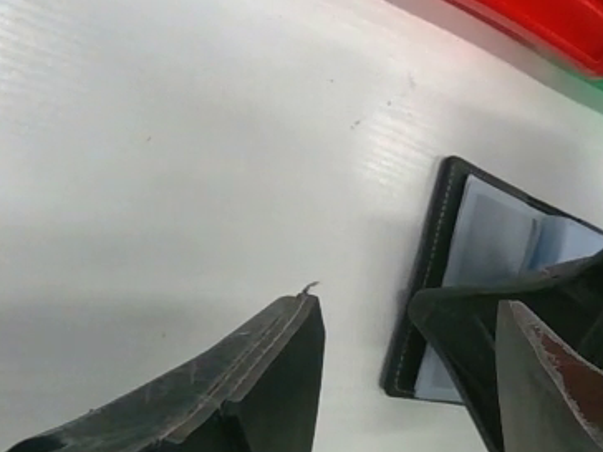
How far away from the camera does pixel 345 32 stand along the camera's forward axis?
263mm

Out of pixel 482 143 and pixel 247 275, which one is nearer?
pixel 247 275

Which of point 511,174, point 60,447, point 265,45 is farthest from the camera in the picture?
point 511,174

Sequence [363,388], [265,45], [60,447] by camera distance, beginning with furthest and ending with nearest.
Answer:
[363,388]
[265,45]
[60,447]

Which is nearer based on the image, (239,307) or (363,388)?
(239,307)

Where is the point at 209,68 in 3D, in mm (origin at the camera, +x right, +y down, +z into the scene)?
(-28, -50, 237)

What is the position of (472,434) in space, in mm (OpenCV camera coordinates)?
(81, 98, 329)

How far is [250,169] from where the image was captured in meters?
0.249

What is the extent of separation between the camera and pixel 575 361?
0.098 meters

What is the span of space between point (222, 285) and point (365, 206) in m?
0.064

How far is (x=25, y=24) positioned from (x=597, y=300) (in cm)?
18.1

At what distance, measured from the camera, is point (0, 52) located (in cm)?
20.6

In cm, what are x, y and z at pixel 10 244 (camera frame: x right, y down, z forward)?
(-7.8, 0.5, 21.3)

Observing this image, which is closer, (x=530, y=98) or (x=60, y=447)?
(x=60, y=447)

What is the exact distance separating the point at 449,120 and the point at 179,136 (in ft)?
0.384

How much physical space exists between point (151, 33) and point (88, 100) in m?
0.028

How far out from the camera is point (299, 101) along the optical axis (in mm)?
256

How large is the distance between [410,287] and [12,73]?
0.534ft

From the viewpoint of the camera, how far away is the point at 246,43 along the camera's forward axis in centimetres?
24.2

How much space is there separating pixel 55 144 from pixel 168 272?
5.1 centimetres

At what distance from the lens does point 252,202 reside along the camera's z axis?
25.1 cm

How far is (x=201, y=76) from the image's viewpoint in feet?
0.773

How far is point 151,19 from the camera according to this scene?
0.740ft
